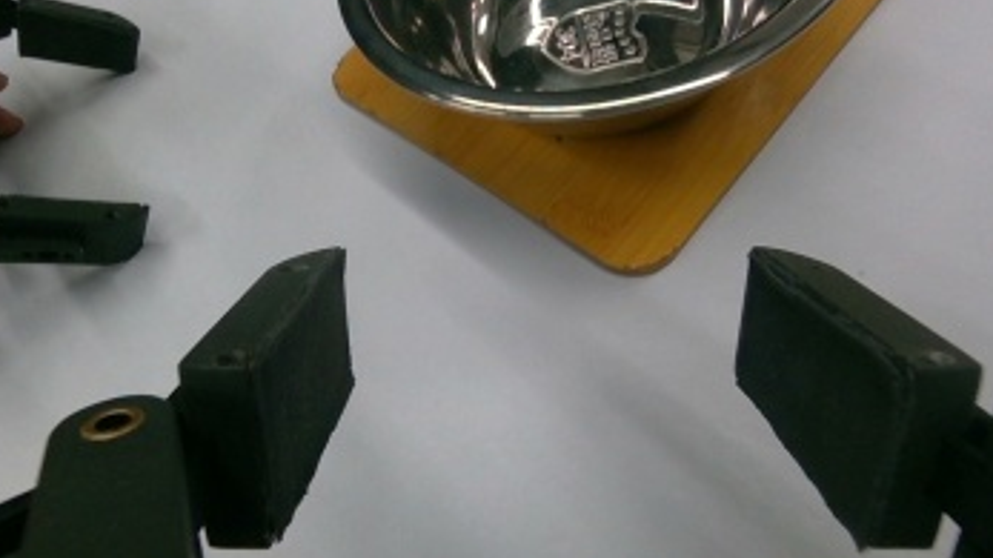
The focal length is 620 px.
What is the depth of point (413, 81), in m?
0.15
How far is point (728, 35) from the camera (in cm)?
18.5
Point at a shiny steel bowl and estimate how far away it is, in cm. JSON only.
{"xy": [556, 15], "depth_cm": 20.7}
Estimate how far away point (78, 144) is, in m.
0.25
